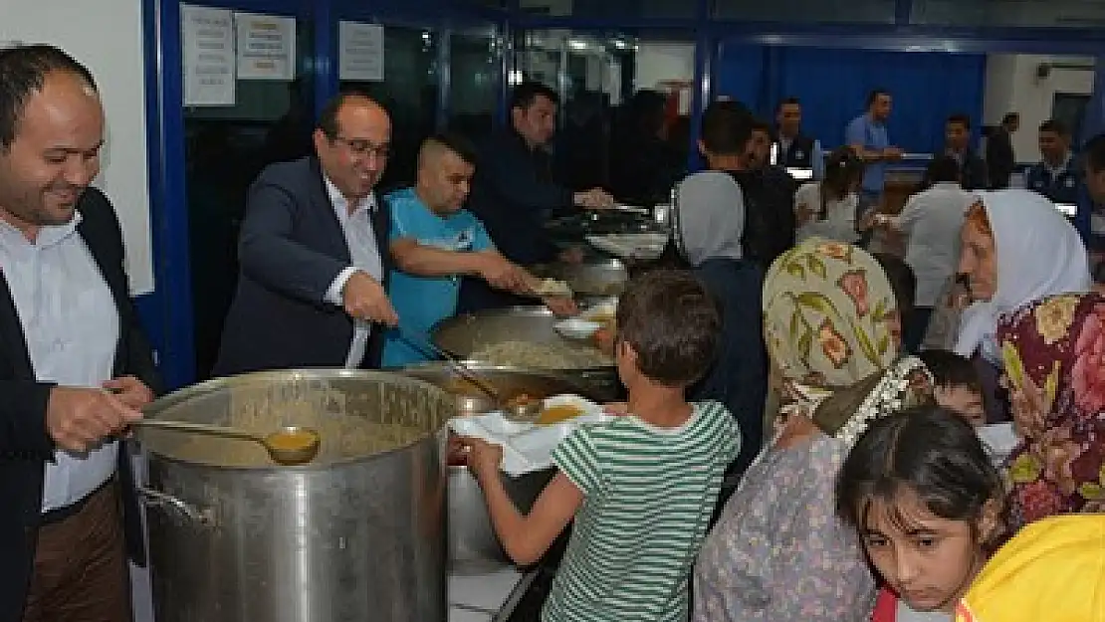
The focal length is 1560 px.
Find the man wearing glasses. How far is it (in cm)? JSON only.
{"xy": [317, 253], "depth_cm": 342.5}
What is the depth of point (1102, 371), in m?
2.847
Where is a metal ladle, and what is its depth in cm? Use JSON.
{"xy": [274, 441], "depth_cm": 287.6}
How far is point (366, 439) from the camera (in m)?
3.097
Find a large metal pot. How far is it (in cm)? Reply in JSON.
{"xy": [461, 482], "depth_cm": 308.2}
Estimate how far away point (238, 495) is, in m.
2.513
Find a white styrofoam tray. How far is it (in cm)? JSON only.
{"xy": [529, 435], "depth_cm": 309.2}
